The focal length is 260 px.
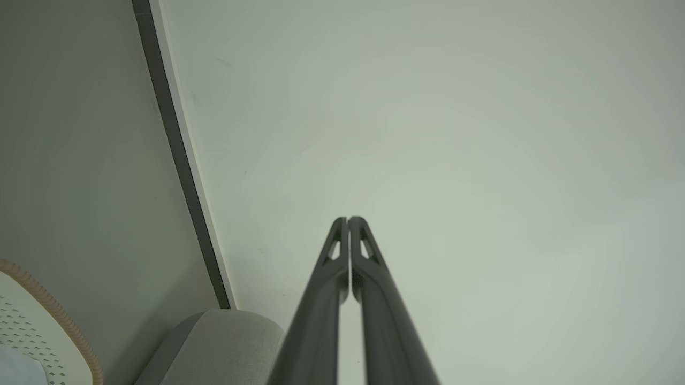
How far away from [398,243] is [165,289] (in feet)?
2.270

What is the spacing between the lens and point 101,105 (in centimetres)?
50.4

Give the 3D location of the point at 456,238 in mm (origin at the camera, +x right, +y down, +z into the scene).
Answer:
(360, 107, 818)

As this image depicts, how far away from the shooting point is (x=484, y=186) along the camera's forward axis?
734 mm

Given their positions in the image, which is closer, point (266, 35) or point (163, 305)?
point (266, 35)

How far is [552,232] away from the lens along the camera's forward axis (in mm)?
785

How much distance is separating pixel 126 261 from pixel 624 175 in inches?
50.98

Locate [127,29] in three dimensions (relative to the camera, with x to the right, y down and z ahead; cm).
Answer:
(-48.1, -39.3, 55.3)

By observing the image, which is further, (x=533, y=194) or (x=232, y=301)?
(x=232, y=301)

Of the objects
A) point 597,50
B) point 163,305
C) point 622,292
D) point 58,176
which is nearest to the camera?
point 58,176

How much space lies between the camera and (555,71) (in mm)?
586

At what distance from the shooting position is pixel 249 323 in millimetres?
687

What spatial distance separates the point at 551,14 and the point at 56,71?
968mm

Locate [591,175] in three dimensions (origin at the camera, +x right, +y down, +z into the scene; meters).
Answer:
(0.688, -0.080, 0.695)

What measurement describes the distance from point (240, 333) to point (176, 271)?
282mm

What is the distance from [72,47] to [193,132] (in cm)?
28.8

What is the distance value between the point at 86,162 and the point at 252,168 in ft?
1.154

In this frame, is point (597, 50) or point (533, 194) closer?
point (597, 50)

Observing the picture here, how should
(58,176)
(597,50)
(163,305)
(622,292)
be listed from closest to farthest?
(58,176)
(597,50)
(163,305)
(622,292)

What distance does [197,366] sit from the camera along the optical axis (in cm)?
57.2

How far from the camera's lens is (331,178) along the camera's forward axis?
743 millimetres

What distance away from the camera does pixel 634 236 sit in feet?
2.508

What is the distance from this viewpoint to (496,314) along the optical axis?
96.6 cm
